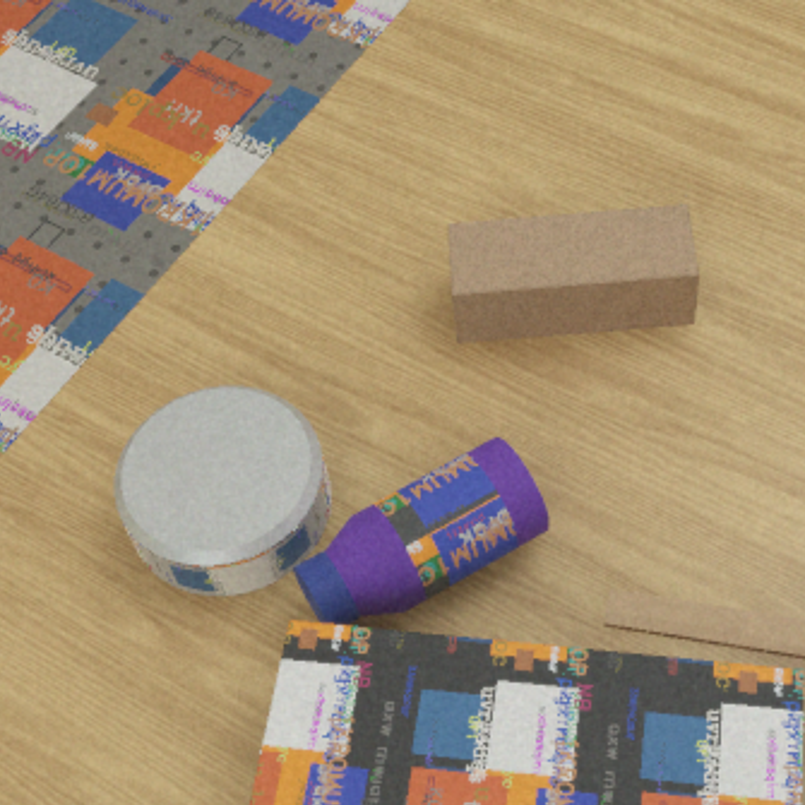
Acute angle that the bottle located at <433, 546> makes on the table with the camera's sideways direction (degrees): 30
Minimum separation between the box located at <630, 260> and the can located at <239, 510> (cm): 8
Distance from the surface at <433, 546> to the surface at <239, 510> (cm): 8
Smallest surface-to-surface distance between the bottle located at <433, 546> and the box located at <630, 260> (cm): 7
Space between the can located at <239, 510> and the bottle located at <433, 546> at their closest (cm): 1
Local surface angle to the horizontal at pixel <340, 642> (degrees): 0
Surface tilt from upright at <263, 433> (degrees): 90
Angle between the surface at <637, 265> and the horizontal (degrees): 1
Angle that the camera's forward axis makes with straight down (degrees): 34
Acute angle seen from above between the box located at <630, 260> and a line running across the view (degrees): 2
